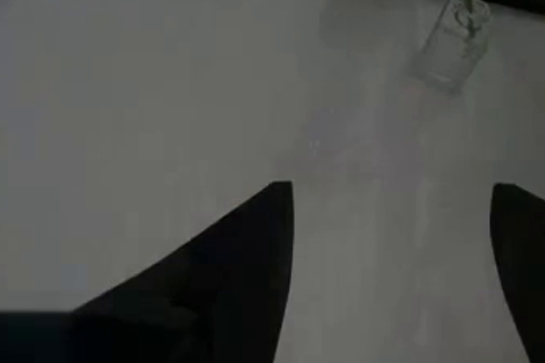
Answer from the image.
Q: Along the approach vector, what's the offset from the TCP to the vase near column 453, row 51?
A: 0.400m.
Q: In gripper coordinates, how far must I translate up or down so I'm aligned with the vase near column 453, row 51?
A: Down: 0.056m.
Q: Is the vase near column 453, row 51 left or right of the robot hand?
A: Right.
